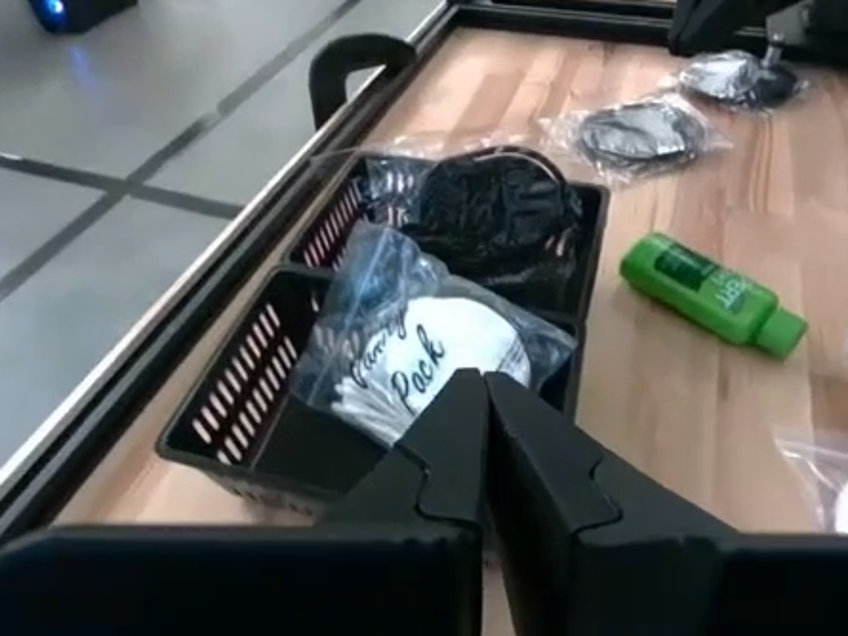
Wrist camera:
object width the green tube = 35 mm.
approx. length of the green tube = 100 mm.
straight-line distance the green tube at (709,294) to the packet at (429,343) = 168 mm.
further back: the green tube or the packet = The green tube.
